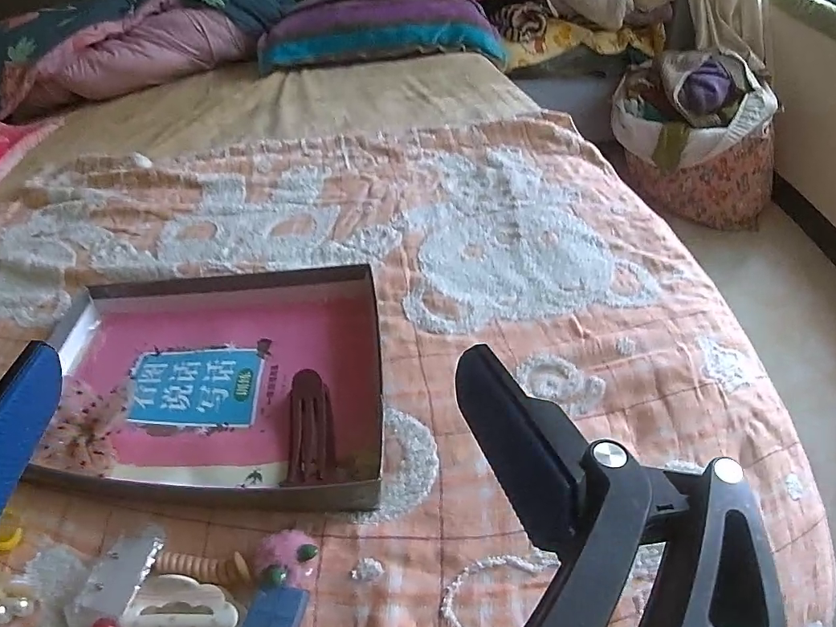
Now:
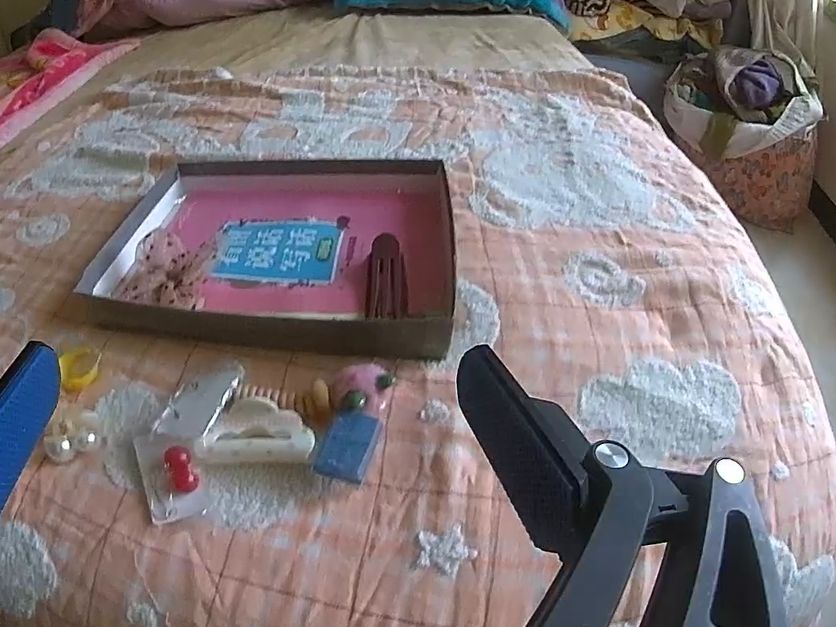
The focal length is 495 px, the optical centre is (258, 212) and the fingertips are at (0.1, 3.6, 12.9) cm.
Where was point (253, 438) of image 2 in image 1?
[176, 613]
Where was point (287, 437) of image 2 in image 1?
[209, 612]
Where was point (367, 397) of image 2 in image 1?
[289, 571]
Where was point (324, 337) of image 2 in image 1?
[242, 501]
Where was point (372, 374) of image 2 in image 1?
[293, 546]
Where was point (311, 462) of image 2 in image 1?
out of view
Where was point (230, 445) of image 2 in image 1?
[154, 620]
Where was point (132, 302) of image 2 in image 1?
[44, 465]
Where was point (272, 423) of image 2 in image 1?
[194, 598]
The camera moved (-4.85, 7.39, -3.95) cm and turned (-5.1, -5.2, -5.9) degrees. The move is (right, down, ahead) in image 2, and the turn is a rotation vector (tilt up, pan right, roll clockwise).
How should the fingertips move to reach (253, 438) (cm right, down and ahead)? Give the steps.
Match in image 1: (176, 613)
Lens distortion: too large to triangulate
Depth by eye ≈ 28.8 cm
Right of the camera ≈ -0.3 cm
Down from the camera ≈ 14.2 cm
From the fingertips = (right, down, depth) - fingertips = (-0.3, 14.2, 28.8) - (0.1, 3.6, 12.9) = (-0.4, 10.6, 15.9) cm
Between the fingers? no
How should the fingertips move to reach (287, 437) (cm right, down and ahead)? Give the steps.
Match in image 1: (209, 612)
Lens distortion: too large to triangulate
Depth by eye ≈ 27.9 cm
Right of the camera ≈ 1.7 cm
Down from the camera ≈ 13.7 cm
From the fingertips = (right, down, depth) - fingertips = (1.7, 13.7, 27.9) - (0.1, 3.6, 12.9) = (1.6, 10.1, 15.0) cm
Between the fingers? no
